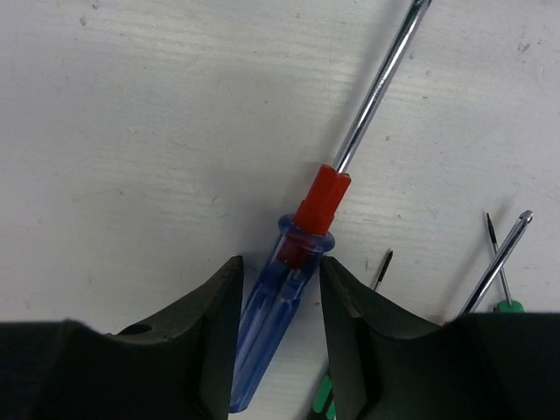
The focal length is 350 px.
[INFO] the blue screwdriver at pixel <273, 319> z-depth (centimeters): 15
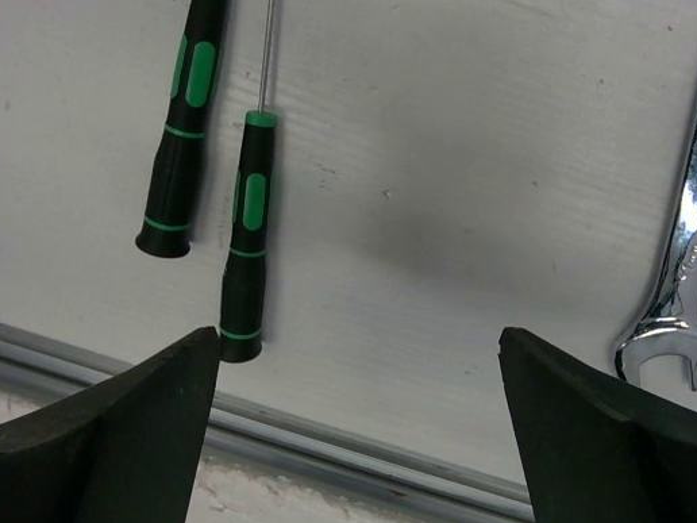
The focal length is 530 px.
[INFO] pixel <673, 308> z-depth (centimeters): 18
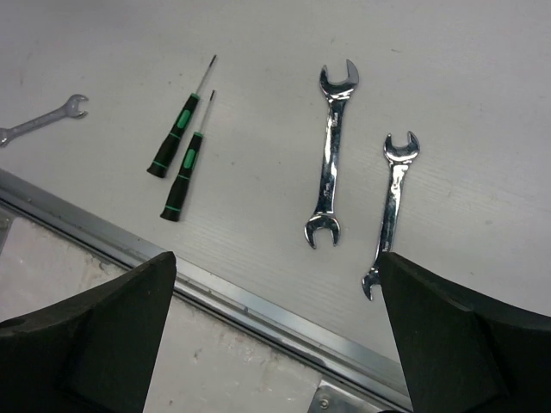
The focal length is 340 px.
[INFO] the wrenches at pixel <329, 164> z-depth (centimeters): 33
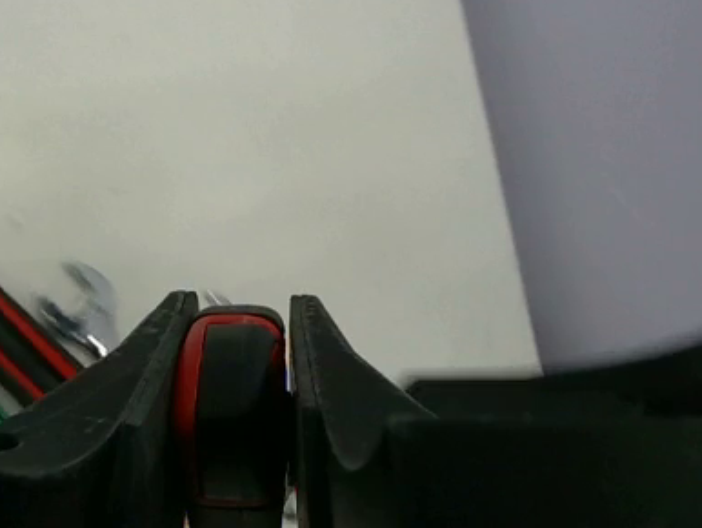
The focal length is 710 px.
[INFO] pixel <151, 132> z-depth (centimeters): 40
